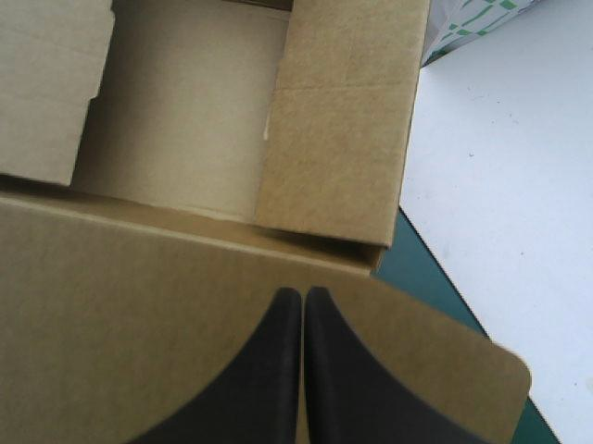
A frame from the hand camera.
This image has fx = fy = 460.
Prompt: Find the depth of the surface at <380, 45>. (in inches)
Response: 10.7 in

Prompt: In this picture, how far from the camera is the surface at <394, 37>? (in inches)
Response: 10.5 in

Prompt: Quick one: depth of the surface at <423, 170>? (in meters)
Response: 0.443 m

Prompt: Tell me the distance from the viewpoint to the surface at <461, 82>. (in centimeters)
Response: 45.3 cm

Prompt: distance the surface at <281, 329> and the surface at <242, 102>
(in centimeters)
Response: 28.8 cm

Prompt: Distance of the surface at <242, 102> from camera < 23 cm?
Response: No

